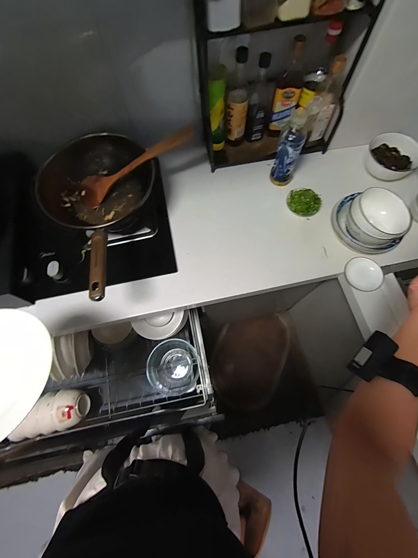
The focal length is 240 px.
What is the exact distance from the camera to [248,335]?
1.341 metres

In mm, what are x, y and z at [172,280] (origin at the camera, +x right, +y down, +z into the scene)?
(-105, 5, 693)

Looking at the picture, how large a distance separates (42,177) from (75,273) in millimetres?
264

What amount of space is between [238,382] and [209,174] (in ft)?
3.397

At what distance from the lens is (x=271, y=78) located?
0.662m

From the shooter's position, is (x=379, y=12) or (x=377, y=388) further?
(x=379, y=12)

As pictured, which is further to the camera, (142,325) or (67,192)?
(142,325)

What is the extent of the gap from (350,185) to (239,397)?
42.71 inches

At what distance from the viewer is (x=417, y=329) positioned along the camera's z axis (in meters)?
0.365

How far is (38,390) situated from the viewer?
35.8 centimetres

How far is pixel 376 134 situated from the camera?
2.463 ft

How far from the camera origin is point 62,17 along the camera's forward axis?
3.062 ft

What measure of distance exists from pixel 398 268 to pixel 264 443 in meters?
1.021

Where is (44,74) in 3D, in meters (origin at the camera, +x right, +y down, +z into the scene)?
(-0.655, -0.816, 0.958)

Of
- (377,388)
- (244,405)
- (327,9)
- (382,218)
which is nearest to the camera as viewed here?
(377,388)

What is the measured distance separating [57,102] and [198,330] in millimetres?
1141

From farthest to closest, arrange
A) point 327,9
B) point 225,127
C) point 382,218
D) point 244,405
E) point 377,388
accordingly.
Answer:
point 244,405 > point 225,127 > point 382,218 > point 327,9 > point 377,388

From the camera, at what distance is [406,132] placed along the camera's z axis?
72.3cm

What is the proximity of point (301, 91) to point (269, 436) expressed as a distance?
142.2cm

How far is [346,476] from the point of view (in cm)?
26.5

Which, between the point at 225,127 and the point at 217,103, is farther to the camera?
the point at 225,127

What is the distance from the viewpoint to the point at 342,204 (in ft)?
2.225

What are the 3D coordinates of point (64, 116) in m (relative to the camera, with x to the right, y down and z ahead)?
(-0.649, -0.731, 1.079)
